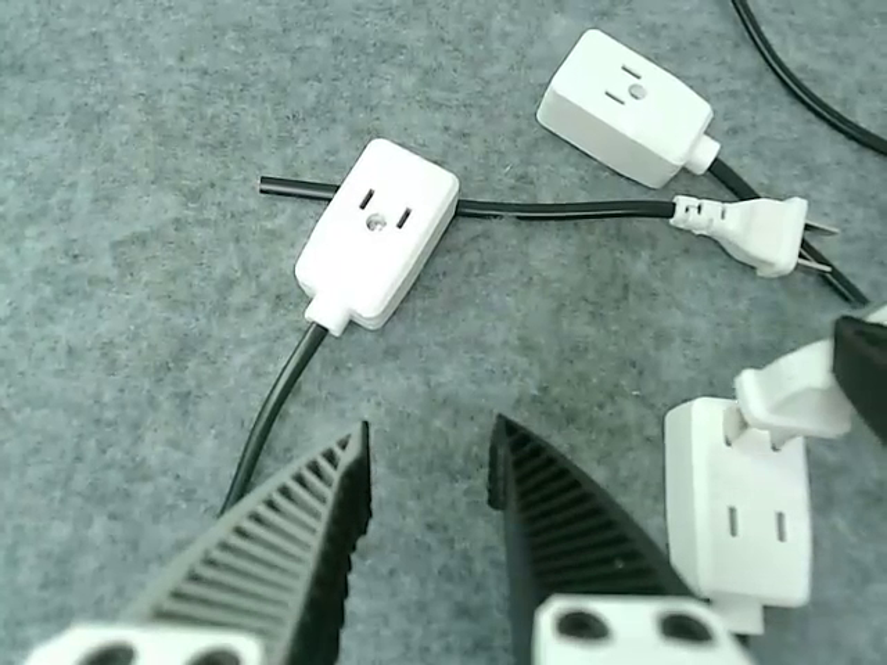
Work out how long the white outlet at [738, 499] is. 5.2 cm
